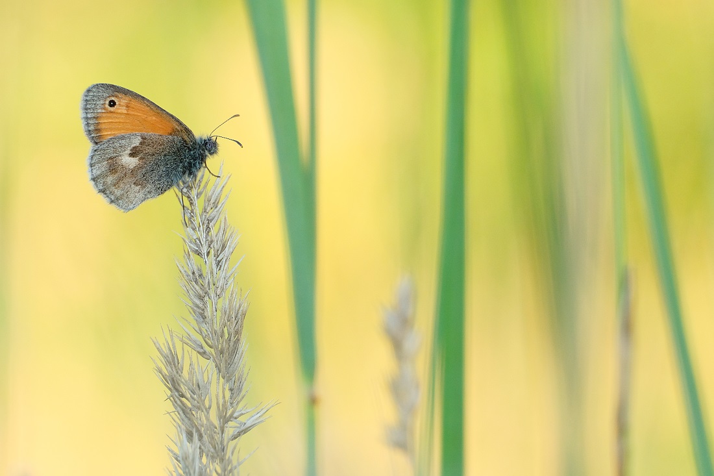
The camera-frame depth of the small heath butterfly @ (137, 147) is 11.4 cm.
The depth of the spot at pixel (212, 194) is 8.5 cm.
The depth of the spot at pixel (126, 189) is 10.9 cm.
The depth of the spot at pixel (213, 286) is 7.8 cm.
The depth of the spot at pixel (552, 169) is 9.5 cm.
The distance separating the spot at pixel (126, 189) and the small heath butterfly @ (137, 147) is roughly 0.8 cm.
